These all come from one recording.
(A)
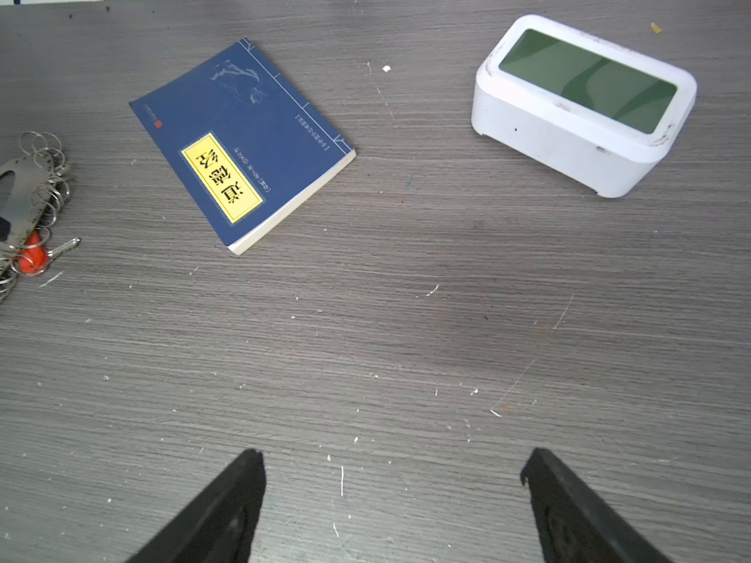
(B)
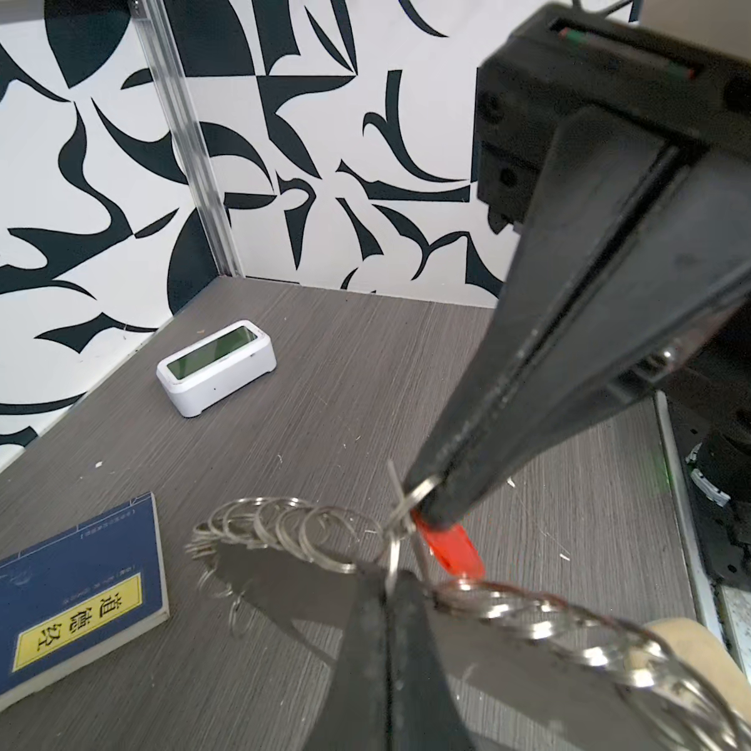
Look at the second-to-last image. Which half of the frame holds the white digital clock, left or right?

Right.

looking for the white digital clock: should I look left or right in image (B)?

Left.

